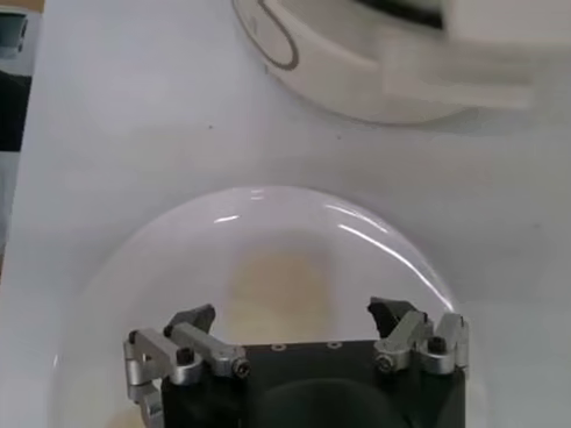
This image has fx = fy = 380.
From the viewpoint of this shot, is pixel x=70, y=206 under 50 cm away? (Y/N) Answer: Y.
what is distance of pixel x=433, y=186 to the camera Answer: 34.5 cm.
what is distance between pixel x=214, y=236 and pixel x=4, y=394 Answer: 19.9 cm.
Depth of pixel x=4, y=394 from the viewer? Answer: 27.9 cm.
